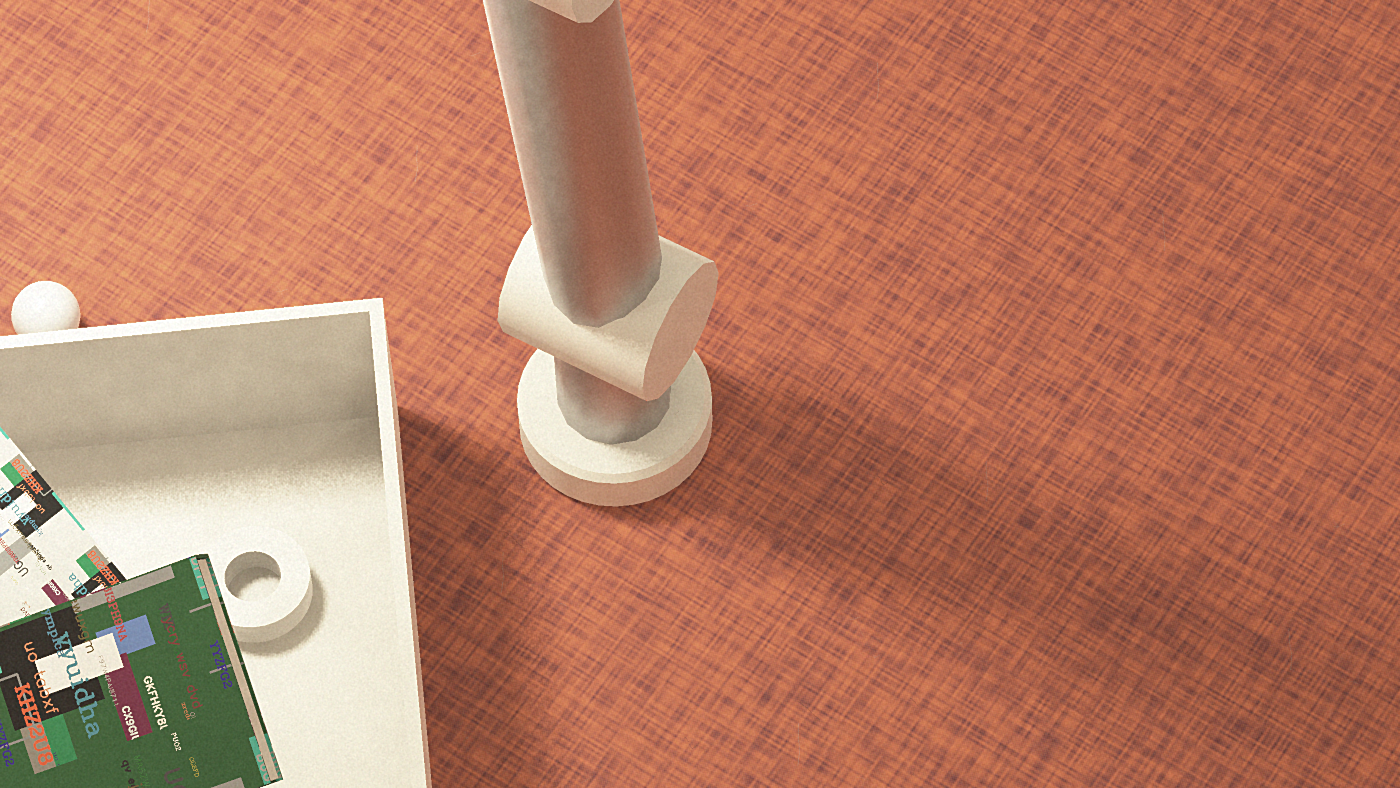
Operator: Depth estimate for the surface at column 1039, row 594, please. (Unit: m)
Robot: about 2.67 m
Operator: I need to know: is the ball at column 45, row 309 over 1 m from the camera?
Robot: yep
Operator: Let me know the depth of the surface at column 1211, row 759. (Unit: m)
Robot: about 2.62 m
